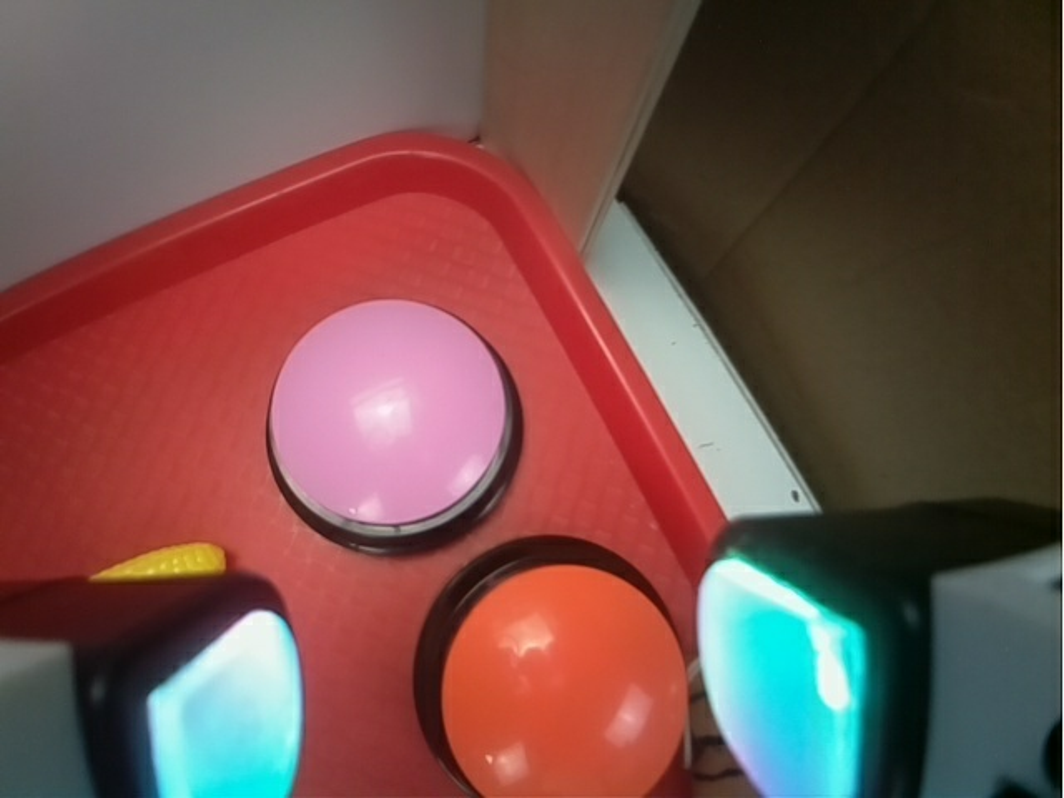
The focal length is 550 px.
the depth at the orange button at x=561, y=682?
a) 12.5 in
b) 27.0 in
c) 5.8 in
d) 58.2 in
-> c) 5.8 in
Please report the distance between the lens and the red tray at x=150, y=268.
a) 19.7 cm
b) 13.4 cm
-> a) 19.7 cm
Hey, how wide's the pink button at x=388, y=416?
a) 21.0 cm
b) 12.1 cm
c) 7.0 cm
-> c) 7.0 cm
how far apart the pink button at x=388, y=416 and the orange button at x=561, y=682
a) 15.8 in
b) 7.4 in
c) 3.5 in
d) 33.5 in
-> c) 3.5 in
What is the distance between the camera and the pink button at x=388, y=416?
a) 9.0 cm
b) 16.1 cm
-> b) 16.1 cm
